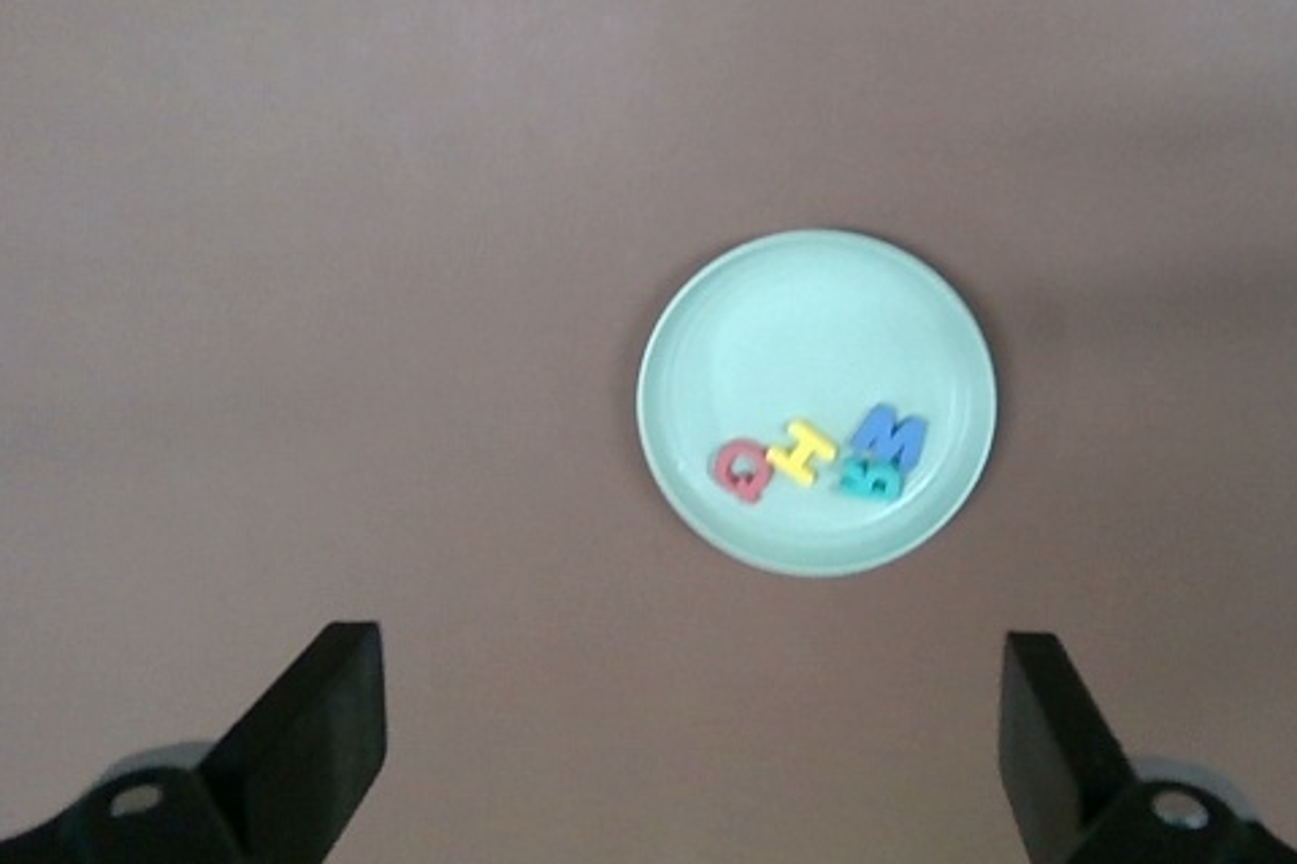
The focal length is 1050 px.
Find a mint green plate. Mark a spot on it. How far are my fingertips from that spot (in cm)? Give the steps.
Where the fingertips would meet: pixel (695, 684), depth ≈ 16.4 cm
Mint green plate: pixel (816, 329), depth ≈ 60.0 cm
Ahead = object depth − fingertip depth = 60.0 − 16.4 = 43.6 cm
Right of the fingertips ≈ 4.2 cm
Down from the fingertips ≈ -3.9 cm
Straight-line distance = √(ahead² + right² + down²) = √(43.6² + 4.2² + (-3.9)²) = 44.0 cm
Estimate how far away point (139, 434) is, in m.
0.637
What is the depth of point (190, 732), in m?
0.677
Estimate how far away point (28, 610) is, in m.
0.665
